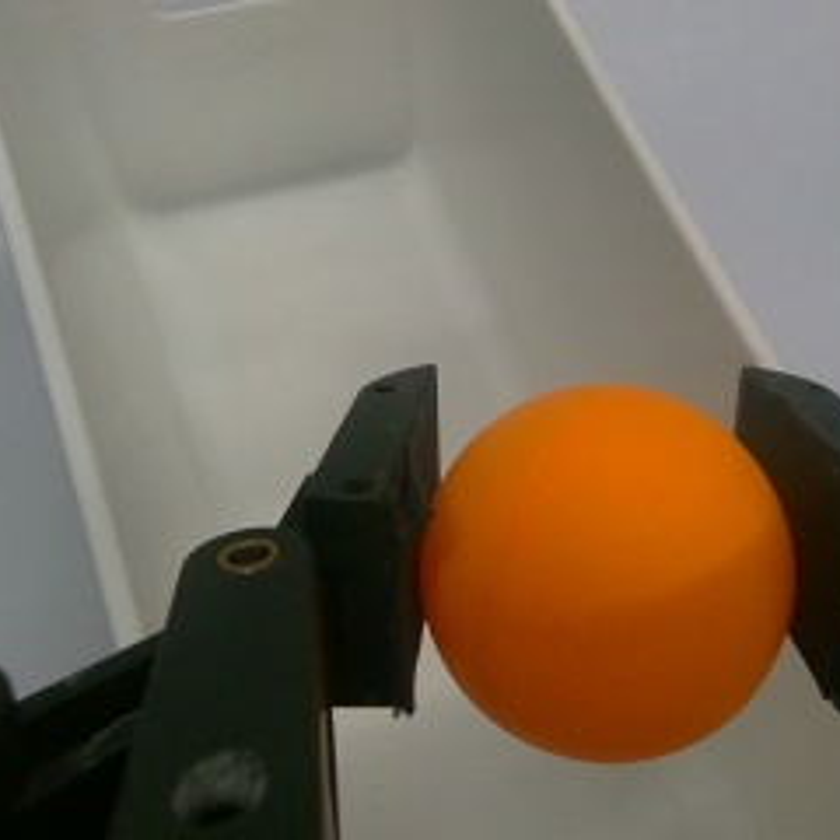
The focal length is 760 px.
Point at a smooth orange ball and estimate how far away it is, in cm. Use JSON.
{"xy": [607, 558], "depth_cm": 8.0}
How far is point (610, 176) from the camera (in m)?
0.134
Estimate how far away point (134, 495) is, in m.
0.120
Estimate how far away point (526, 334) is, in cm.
20.4
